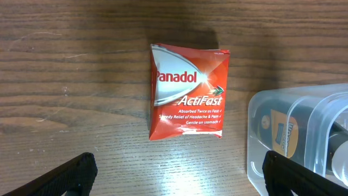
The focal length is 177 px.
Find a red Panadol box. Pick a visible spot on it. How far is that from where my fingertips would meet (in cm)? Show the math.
Where the fingertips would meet: at (173, 160), depth: about 9.5 cm
Red Panadol box: at (187, 93), depth: about 15.0 cm
Ahead = object depth - fingertip depth = 15.0 - 9.5 = 5.5 cm
Right of the fingertips: about 1.1 cm
Down from the fingertips: about -3.8 cm
Distance = sqrt(ahead^2 + right^2 + down^2) = sqrt(5.5^2 + 1.1^2 + (-3.8)^2) = 6.8 cm
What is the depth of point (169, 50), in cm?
14.6
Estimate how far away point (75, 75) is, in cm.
17.2
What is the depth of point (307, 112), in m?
0.125
